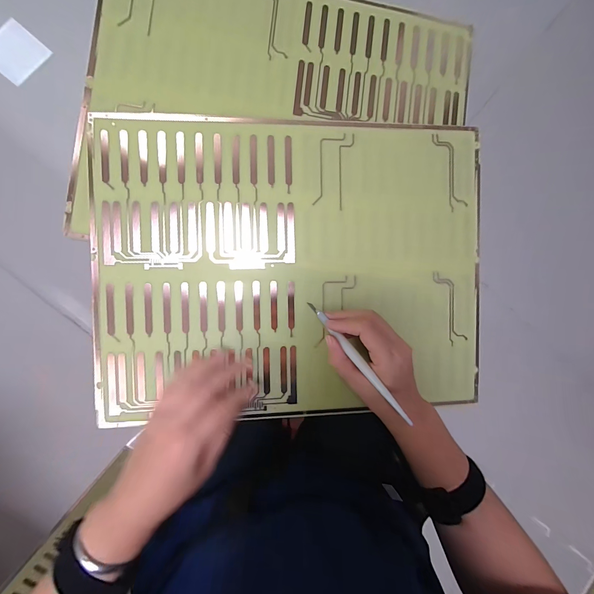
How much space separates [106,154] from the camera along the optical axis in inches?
11.88

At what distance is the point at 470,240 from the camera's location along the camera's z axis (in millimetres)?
348

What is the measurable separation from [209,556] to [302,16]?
0.594 m

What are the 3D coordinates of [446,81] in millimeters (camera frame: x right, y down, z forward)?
(182, -263, 350)

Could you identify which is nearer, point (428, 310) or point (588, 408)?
point (428, 310)

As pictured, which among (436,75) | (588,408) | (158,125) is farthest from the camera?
(588,408)

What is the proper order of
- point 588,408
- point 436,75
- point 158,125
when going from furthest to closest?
point 588,408 > point 436,75 > point 158,125

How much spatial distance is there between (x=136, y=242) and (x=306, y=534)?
35.5 cm

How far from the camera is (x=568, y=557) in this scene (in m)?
1.063

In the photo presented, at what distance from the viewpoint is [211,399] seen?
265 millimetres

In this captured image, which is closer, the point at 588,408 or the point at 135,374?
the point at 135,374

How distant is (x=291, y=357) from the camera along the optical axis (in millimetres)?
335

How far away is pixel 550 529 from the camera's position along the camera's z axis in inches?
44.55

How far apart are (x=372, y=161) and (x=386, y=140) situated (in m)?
0.028

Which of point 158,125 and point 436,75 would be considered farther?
point 436,75

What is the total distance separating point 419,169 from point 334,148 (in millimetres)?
103

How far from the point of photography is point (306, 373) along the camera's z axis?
1.111ft

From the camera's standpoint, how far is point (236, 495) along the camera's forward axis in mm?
339

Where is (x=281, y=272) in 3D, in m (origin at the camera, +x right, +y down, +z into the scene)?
(-0.017, -0.027, 0.325)

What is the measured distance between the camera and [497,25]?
4.391ft

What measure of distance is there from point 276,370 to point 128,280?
0.615 ft

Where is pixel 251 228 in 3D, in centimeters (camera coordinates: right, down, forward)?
(-4.9, -7.5, 31.8)

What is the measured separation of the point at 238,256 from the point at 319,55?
254 mm
